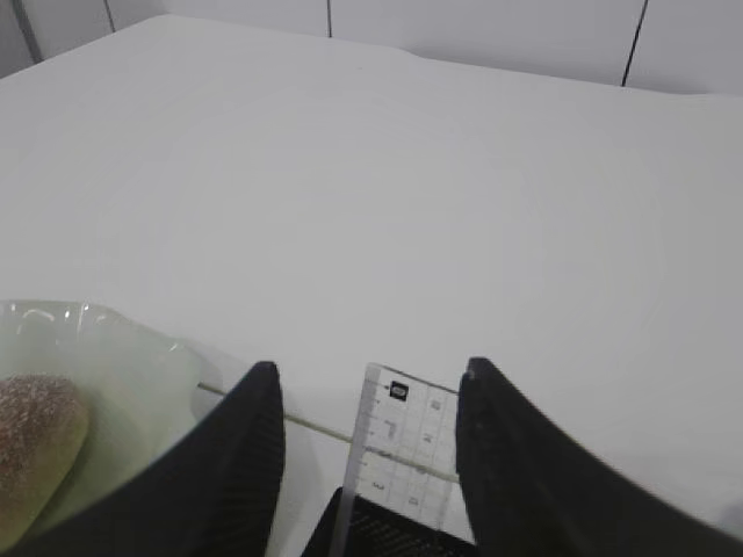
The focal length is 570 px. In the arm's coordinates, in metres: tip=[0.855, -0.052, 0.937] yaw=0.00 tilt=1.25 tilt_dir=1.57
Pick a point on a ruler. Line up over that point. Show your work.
Ruler: pixel (401, 457)
Going straight down, the gripper lands at: (367, 498)
Error right in the image: about 0.010 m
Error up in the image: about 0.005 m
Image right, in the arm's axes = (cos(yaw), sin(yaw)) = (cos(0.00), sin(0.00)) = (1.000, 0.000)
Image up, in the arm's axes = (-sin(yaw), cos(yaw)) = (0.000, 1.000)
Move = error right * image right + error up * image up = 0.010 * (1.000, 0.000) + 0.005 * (0.000, 1.000) = (0.010, 0.005) m
New position = tip + move = (0.855, -0.052) + (0.010, 0.005) = (0.865, -0.047) m
Distance to move = sqrt(0.010^2 + 0.005^2) = 0.011 m
Lined up before the move (within 0.02 m)? 0.011 < 0.02, so yes
